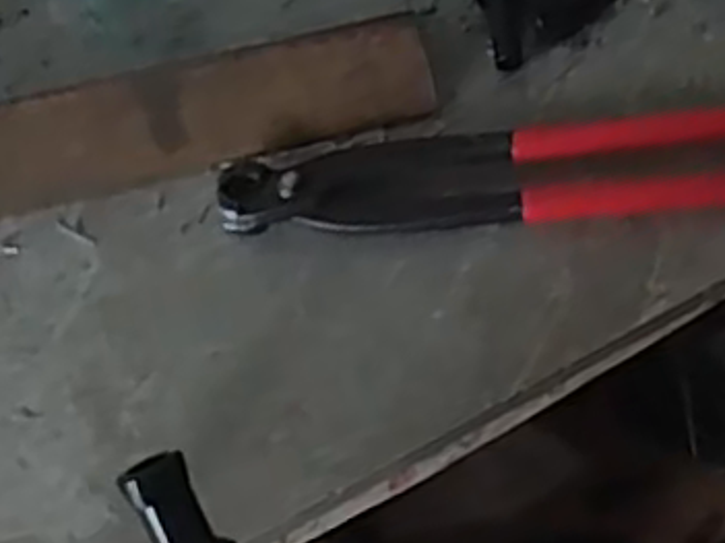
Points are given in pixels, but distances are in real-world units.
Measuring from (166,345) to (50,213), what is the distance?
7.4cm

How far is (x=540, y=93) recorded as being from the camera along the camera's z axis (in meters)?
0.430

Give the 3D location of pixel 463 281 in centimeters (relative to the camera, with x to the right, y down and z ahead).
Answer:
(3.4, 0.3, 39.2)

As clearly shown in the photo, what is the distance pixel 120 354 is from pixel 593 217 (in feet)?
0.530

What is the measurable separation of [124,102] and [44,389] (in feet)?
0.337

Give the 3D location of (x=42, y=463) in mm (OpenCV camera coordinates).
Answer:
(-97, 59, 385)

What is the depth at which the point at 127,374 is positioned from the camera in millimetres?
397

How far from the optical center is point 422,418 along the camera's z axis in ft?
1.226

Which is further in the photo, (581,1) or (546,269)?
(581,1)

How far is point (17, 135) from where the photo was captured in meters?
0.431

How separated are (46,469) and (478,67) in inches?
7.95

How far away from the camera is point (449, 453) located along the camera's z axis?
383mm

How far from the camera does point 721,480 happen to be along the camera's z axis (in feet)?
3.769

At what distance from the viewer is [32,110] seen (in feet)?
1.413

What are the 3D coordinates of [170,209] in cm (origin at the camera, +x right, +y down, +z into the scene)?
(-6.5, -2.2, 42.9)

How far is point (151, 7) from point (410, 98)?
122 millimetres

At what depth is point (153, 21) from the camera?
480 millimetres

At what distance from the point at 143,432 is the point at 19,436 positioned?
0.040m

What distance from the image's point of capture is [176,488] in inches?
9.61
